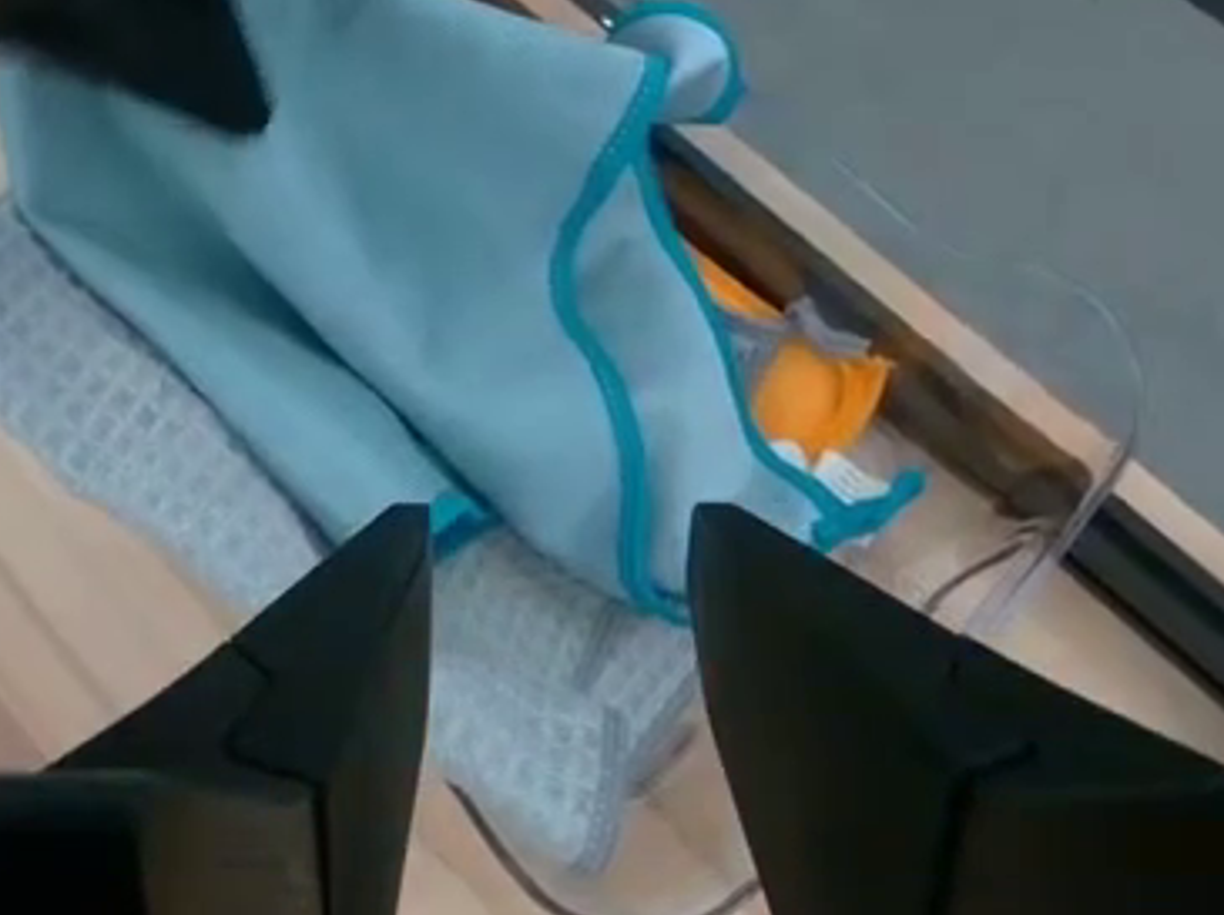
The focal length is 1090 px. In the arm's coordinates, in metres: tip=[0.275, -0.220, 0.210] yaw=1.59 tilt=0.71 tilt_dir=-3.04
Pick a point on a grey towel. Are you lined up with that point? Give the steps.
Grey towel: pixel (135, 403)
Where the gripper would land if lowered vertically: (564, 665)
Offset right in the image ≈ -0.093 m
Offset up in the image ≈ 0.052 m
Image right, in the arm's axes = (cos(yaw), sin(yaw)) = (cos(1.59), sin(1.59)) = (-0.019, 1.000)
Image up, in the arm's axes = (-sin(yaw), cos(yaw)) = (-1.000, -0.019)
Move = offset right × image right + offset up × image up = -0.093 × (-0.019, 1.000) + 0.052 × (-1.000, -0.019) = (-0.050, -0.094) m
Goal = tip + move = (0.275, -0.220) + (-0.050, -0.094) = (0.225, -0.314) m
Length of the move = √((-0.050)² + (-0.094)²) = 0.106 m
Lined up (within 0.02 m)? 0.106 ≥ 0.02, so no
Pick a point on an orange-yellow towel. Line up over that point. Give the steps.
Orange-yellow towel: pixel (793, 380)
Where the gripper would land if lowered vertically: (564, 665)
Offset right in the image ≈ 0.067 m
Offset up in the image ≈ 0.080 m
Image right, in the arm's axes = (cos(yaw), sin(yaw)) = (cos(1.59), sin(1.59)) = (-0.019, 1.000)
Image up, in the arm's axes = (-sin(yaw), cos(yaw)) = (-1.000, -0.019)
Move = offset right × image right + offset up × image up = 0.067 × (-0.019, 1.000) + 0.080 × (-1.000, -0.019) = (-0.081, 0.065) m
Goal = tip + move = (0.275, -0.220) + (-0.081, 0.065) = (0.194, -0.155) m
Length of the move = √((-0.081)² + 0.065²) = 0.104 m
Lined up before moving (within 0.02 m)? 0.104 ≥ 0.02, so no
